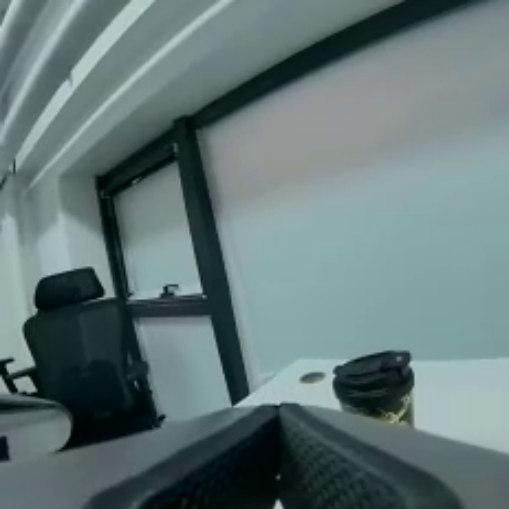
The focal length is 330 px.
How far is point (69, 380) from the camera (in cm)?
135.1
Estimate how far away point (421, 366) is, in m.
0.70
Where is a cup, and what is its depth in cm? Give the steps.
Pixel: (373, 386)
Endpoints: (333, 388), (413, 388)
Apparent size = 413 - 333 = 80 px
Real size ≈ 8.3 cm
Depth = focal length × real size / apparent size = 330 × 8.3 / 80 = 34.2 cm
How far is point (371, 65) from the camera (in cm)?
104.1
